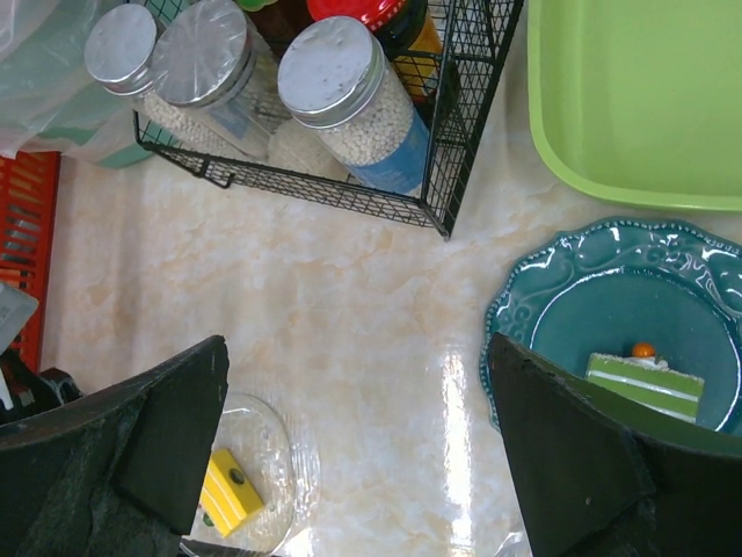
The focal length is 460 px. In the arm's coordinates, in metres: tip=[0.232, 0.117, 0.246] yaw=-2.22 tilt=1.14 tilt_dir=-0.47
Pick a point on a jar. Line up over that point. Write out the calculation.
Jar: pixel (339, 84)
Going straight down, the gripper lands at: (470, 371)
Offset right in the picture ≈ -0.028 m
Offset up in the picture ≈ 0.133 m
Picture right, in the arm's axes = (cos(yaw), sin(yaw)) = (cos(-2.22), sin(-2.22)) = (-0.605, -0.797)
Picture up, in the arm's axes = (-sin(yaw), cos(yaw)) = (0.797, -0.605)
Move = offset right * picture right + offset up * picture up = -0.028 * (-0.605, -0.797) + 0.133 * (0.797, -0.605) = (0.123, -0.058) m
Goal = tip + move = (0.232, 0.117) + (0.123, -0.058) = (0.355, 0.059) m
Distance to move = sqrt(0.123^2 + (-0.058)^2) = 0.136 m
Already lined up (within 0.02 m)? 0.136 >= 0.02, so no
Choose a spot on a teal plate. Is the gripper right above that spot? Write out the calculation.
Teal plate: pixel (617, 283)
Going straight down, the gripper lands at: (470, 371)
Offset right in the picture ≈ 0.110 m
Offset up in the picture ≈ 0.061 m
Picture right, in the arm's axes = (cos(yaw), sin(yaw)) = (cos(-2.22), sin(-2.22)) = (-0.605, -0.797)
Picture up, in the arm's axes = (-sin(yaw), cos(yaw)) = (0.797, -0.605)
Move = offset right * picture right + offset up * picture up = 0.110 * (-0.605, -0.797) + 0.061 * (0.797, -0.605) = (-0.018, -0.125) m
Goal = tip + move = (0.232, 0.117) + (-0.018, -0.125) = (0.214, -0.008) m
Distance to move = sqrt((-0.018)^2 + (-0.125)^2) = 0.126 m
Lined up (within 0.02 m)? 0.126 >= 0.02, so no
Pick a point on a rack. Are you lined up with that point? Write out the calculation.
Rack: pixel (452, 151)
Going straight down, the gripper lands at: (470, 371)
Offset right in the picture ≈ 0.000 m
Offset up in the picture ≈ 0.170 m
Picture right, in the arm's axes = (cos(yaw), sin(yaw)) = (cos(-2.22), sin(-2.22)) = (-0.605, -0.797)
Picture up, in the arm's axes = (-sin(yaw), cos(yaw)) = (0.797, -0.605)
Move = offset right * picture right + offset up * picture up = 0.000 * (-0.605, -0.797) + 0.170 * (0.797, -0.605) = (0.135, -0.103) m
Goal = tip + move = (0.232, 0.117) + (0.135, -0.103) = (0.367, 0.014) m
Distance to move = sqrt(0.135^2 + (-0.103)^2) = 0.170 m
Lined up (within 0.02 m)? 0.170 >= 0.02, so no
